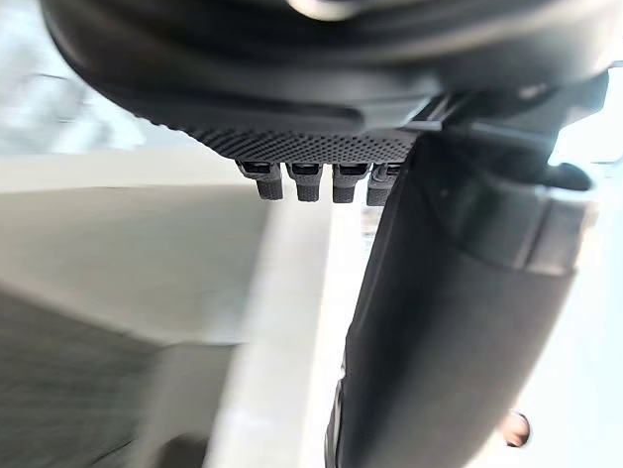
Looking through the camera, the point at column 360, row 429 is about 6.9 centimeters away.
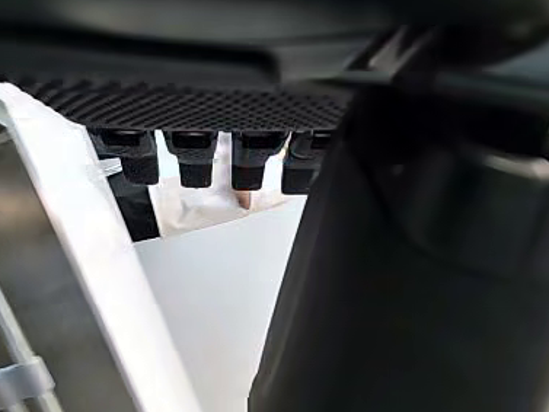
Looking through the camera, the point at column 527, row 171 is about 4.6 centimeters away.
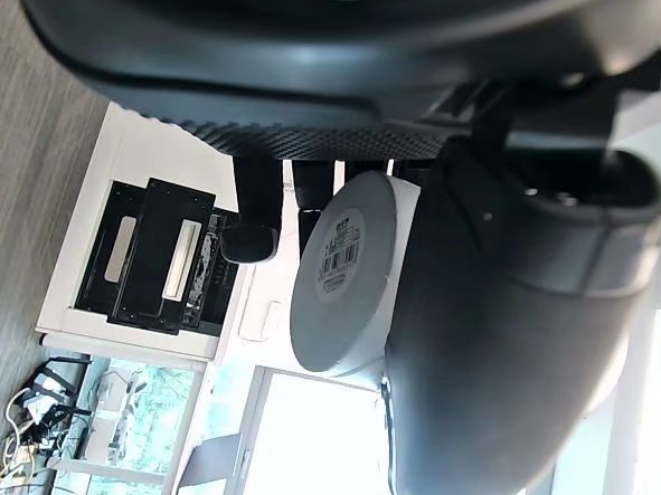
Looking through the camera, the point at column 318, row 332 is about 9.5 centimeters away.
